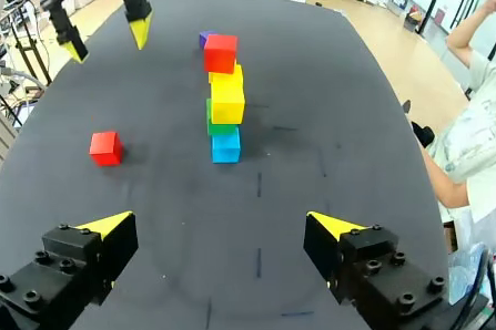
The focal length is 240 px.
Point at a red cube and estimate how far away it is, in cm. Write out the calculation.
Location: (219, 52)
Endpoints: (204, 53), (236, 54)
Apparent size = √((236 - 204)² + (54 - 53)²) = 32 px
Real size ≈ 3.1 cm
Distance from the camera = focal length · real size / apparent size = 240 · 3.1 / 32 = 23.2 cm
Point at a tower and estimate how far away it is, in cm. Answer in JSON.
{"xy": [225, 104], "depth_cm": 21.4}
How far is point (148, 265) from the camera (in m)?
0.194
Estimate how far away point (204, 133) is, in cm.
29.7
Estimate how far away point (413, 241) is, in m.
0.210
